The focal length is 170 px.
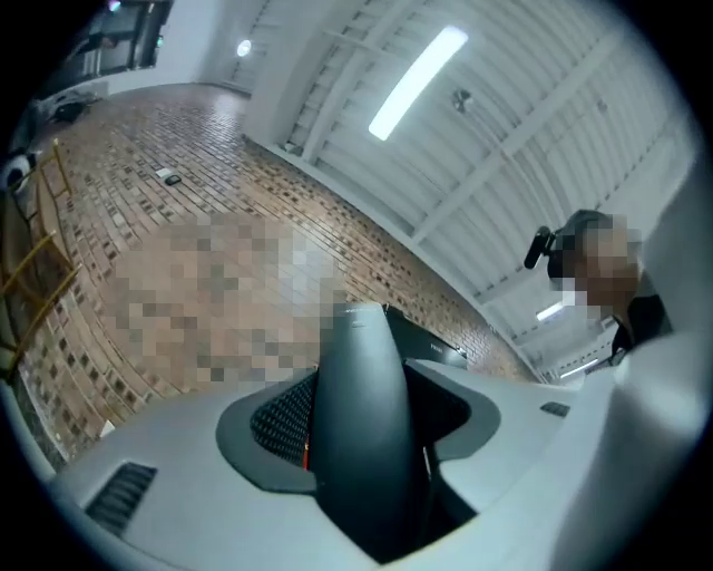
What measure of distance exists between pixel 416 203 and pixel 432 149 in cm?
61.4

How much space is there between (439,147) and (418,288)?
1432 millimetres

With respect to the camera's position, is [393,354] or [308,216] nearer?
[393,354]

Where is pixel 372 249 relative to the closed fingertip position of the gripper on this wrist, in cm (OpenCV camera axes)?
(10.2, -32.0, 122.7)

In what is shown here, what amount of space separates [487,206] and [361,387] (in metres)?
2.220

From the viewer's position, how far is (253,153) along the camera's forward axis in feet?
3.845

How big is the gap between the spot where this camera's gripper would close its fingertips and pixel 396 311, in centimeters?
41.5

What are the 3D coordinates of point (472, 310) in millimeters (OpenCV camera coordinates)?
(1471, 367, 1919)

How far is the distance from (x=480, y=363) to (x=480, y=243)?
1403 millimetres

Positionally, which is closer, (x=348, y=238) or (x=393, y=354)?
(x=393, y=354)

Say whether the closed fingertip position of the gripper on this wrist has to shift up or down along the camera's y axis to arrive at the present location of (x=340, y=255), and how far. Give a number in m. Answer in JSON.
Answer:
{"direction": "up", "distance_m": 0.227}

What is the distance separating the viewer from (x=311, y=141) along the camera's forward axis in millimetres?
1431

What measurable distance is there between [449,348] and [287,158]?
2.029 meters

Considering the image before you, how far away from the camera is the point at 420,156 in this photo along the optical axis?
1.439 m

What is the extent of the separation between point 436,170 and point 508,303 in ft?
7.865

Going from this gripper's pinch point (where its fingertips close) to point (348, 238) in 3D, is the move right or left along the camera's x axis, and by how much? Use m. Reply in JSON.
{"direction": "left", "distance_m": 0.090}

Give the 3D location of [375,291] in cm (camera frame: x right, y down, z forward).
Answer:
(11.1, 6.1, 109.4)

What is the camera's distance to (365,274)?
1.128m

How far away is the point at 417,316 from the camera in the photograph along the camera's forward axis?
1.202m

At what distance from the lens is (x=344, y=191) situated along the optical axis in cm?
162.9

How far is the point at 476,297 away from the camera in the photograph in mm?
2217

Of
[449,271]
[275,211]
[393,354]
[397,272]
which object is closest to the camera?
[393,354]

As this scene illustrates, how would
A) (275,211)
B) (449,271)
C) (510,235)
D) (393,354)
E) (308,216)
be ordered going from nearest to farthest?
(393,354) < (275,211) < (308,216) < (510,235) < (449,271)

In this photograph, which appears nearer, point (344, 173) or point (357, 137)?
point (357, 137)

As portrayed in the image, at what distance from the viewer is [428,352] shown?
0.467 metres

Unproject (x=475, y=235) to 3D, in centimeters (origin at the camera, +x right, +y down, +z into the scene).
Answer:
(141.8, -56.8, 178.1)

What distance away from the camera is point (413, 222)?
196.3cm
